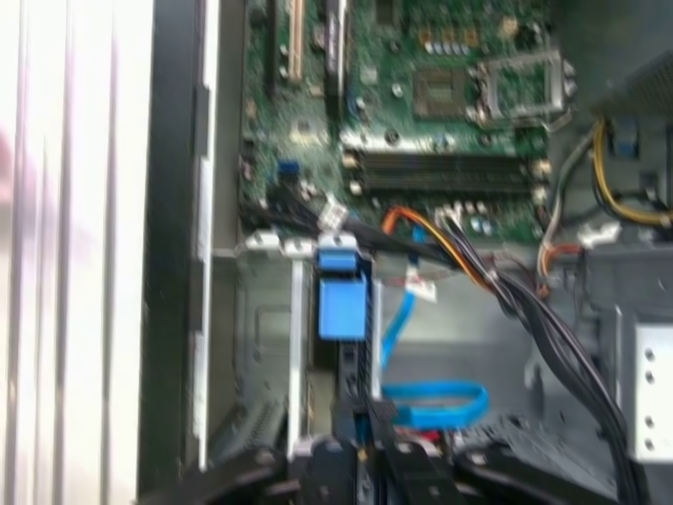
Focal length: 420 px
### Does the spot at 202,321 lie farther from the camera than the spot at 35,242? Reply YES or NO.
NO

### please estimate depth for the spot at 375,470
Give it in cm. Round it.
12 cm

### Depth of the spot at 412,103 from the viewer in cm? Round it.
34 cm

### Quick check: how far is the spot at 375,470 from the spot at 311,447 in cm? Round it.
2 cm

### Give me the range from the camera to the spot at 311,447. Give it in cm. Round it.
12 cm

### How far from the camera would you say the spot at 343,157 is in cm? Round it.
33 cm

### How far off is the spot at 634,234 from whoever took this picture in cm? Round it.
31 cm

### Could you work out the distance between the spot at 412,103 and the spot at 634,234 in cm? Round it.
20 cm

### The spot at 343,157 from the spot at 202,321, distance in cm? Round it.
20 cm

